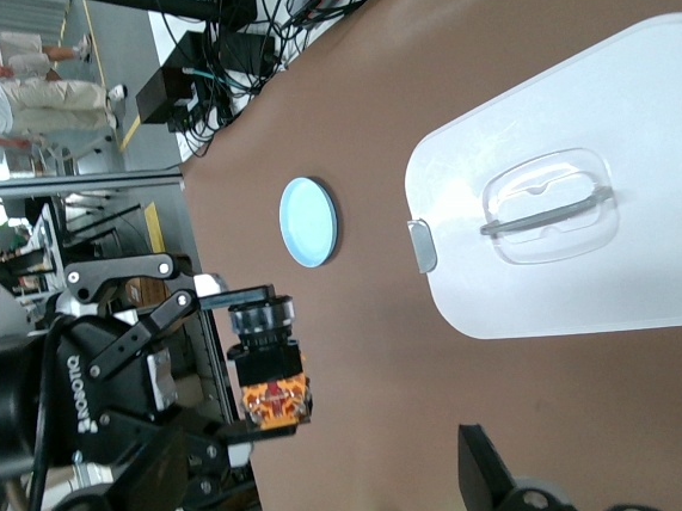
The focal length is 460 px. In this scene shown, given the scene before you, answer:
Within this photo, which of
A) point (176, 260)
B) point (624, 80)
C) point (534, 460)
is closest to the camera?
point (176, 260)

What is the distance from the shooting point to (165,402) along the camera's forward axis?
0.255m

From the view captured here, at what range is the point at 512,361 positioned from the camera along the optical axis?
65.9 cm

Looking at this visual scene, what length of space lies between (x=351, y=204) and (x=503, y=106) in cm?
45.0

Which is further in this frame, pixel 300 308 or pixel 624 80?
pixel 300 308

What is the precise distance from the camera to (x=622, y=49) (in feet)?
1.183

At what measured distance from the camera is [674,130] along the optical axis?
342 millimetres

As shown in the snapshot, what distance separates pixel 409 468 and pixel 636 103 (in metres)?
0.749

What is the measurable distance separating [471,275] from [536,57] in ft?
0.948

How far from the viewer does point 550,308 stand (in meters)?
0.444

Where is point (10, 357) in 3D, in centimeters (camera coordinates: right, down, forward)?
(-17.4, 5.4, 24.4)

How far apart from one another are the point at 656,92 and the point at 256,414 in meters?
0.371

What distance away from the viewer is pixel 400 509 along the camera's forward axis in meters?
0.918

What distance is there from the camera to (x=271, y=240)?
3.673 ft

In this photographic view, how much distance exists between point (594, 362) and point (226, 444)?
1.622ft

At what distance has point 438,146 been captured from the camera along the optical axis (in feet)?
1.676

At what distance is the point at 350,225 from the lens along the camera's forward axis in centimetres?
88.5

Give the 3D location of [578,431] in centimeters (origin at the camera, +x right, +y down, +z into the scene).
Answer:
(31.6, 23.5, 59.8)

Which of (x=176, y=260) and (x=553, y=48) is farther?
(x=553, y=48)

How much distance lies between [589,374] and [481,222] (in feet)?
0.880

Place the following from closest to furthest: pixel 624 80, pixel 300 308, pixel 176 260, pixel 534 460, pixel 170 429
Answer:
pixel 170 429
pixel 176 260
pixel 624 80
pixel 534 460
pixel 300 308

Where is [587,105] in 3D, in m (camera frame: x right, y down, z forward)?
(0.209, -0.128, 0.388)
